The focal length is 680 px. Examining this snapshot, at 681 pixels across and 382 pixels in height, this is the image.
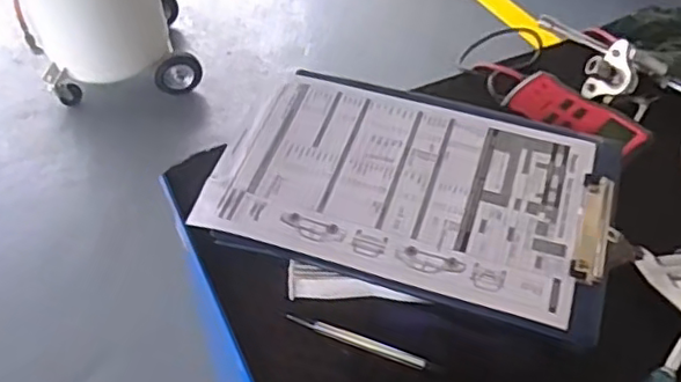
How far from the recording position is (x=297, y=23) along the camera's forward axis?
2828 millimetres

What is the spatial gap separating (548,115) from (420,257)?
24.7 cm

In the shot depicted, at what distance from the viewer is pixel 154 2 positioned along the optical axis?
2.375m

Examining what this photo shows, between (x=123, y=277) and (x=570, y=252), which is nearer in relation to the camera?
(x=570, y=252)

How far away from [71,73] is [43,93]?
0.125 metres

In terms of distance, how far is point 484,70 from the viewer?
846 mm

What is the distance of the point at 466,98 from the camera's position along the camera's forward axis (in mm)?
796

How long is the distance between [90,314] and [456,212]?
1.360 m

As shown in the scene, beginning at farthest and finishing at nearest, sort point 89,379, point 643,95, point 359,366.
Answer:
point 89,379 → point 643,95 → point 359,366

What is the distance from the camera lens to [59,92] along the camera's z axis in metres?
2.454

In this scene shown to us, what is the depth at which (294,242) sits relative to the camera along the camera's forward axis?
0.625 metres

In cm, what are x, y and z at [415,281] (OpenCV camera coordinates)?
(6.6, 8.0, 60.4)

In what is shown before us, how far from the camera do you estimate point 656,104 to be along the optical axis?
2.599 ft

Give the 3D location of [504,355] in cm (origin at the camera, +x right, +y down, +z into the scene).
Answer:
(13.8, 13.9, 57.6)

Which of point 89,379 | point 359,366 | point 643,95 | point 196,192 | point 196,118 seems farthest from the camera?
point 196,118

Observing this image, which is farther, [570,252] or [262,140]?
[262,140]

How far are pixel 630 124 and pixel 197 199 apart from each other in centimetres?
45.5

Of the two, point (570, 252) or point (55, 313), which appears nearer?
point (570, 252)

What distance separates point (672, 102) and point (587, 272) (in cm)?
31.0

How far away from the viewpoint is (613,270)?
632 mm

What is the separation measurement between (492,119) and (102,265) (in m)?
1.303

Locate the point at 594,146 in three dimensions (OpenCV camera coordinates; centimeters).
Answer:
(25.6, -4.5, 68.9)

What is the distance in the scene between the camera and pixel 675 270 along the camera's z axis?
0.634 metres
